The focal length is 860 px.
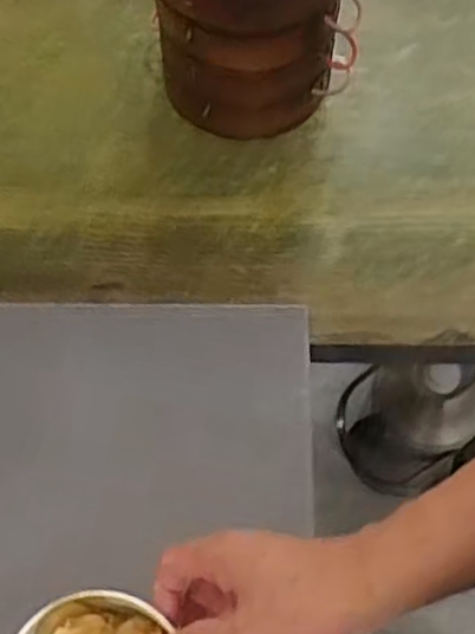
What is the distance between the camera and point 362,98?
87.3 cm

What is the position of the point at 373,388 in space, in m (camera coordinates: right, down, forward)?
(0.191, 0.099, 1.216)

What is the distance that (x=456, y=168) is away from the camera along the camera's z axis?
0.84m

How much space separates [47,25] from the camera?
88.7 centimetres

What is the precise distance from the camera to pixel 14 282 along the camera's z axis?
0.77 m

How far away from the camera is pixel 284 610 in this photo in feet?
1.56

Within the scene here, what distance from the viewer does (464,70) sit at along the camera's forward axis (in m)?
0.90

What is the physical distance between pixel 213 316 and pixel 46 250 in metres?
0.19

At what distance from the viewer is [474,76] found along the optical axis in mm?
893

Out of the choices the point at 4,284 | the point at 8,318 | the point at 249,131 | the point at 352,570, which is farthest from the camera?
the point at 249,131

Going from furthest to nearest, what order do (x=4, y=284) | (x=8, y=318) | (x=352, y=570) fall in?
(x=4, y=284), (x=8, y=318), (x=352, y=570)

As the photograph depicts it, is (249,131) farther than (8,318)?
Yes

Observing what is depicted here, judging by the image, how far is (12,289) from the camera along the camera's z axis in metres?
0.77

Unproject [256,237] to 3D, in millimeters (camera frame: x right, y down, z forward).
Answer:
(18, -75, 802)

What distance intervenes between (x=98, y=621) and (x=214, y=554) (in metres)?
0.08

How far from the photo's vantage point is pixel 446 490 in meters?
0.46

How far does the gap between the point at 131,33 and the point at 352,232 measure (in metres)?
0.33

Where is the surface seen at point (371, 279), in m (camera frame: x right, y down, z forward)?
(0.123, -0.034, 0.785)

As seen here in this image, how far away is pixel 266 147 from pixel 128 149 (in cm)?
13.8

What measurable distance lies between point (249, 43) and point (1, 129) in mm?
273

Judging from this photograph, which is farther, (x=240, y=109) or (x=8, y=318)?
(x=240, y=109)

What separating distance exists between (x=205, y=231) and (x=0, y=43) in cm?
31.6

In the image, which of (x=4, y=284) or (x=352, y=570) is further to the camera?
(x=4, y=284)
